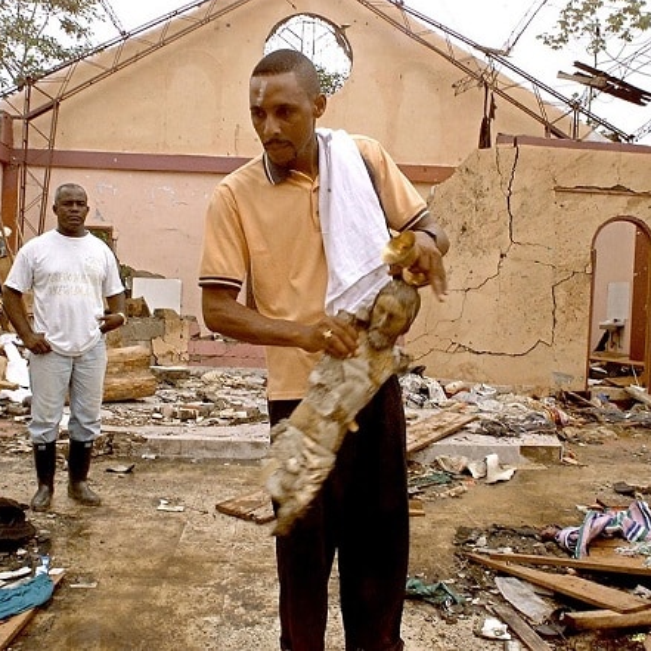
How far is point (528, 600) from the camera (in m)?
3.344
